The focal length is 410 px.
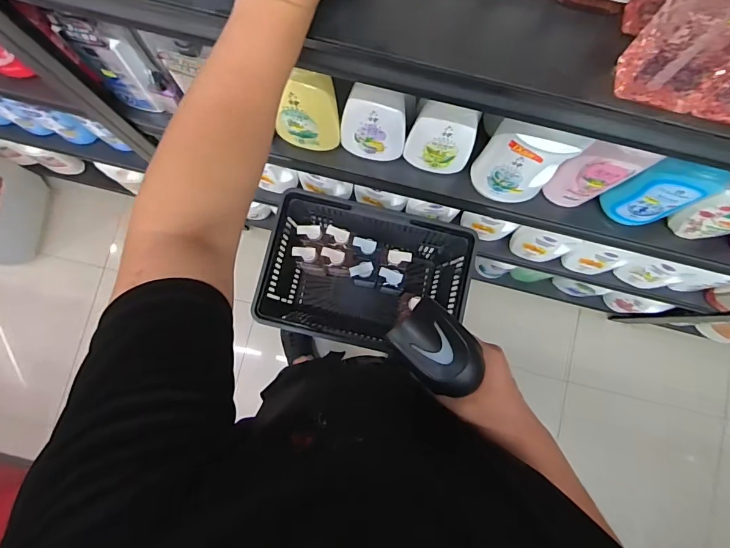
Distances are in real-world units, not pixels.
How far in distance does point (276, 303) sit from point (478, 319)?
4.025ft

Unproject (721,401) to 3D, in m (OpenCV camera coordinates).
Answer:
(1.314, 0.470, 1.527)

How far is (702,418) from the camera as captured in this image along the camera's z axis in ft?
5.070

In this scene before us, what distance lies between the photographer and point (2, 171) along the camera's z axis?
1420mm

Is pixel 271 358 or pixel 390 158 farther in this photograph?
pixel 271 358

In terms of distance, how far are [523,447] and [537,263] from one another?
0.771m

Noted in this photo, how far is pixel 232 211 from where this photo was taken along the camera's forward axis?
360 millimetres

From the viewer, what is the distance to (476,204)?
77.7cm

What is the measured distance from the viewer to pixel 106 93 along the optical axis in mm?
720

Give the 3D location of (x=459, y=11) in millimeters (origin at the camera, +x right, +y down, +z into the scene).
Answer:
(107, -296, 467)

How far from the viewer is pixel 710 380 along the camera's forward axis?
1.530m

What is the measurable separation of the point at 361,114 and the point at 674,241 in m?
0.633

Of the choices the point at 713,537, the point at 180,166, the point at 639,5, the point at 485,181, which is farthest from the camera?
the point at 713,537

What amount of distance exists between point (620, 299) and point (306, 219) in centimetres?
104.9

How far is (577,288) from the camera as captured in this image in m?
1.375

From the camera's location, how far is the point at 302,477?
1.409ft

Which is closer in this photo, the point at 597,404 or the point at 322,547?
the point at 322,547

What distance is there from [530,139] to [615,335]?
1.358 metres

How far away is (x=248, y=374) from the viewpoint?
161.1 centimetres

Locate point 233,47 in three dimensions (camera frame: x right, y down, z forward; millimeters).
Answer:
(-111, -190, 348)

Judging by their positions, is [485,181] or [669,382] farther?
[669,382]

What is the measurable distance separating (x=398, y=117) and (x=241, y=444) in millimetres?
496

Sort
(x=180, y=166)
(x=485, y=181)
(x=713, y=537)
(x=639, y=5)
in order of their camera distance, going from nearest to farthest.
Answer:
(x=180, y=166) < (x=639, y=5) < (x=485, y=181) < (x=713, y=537)
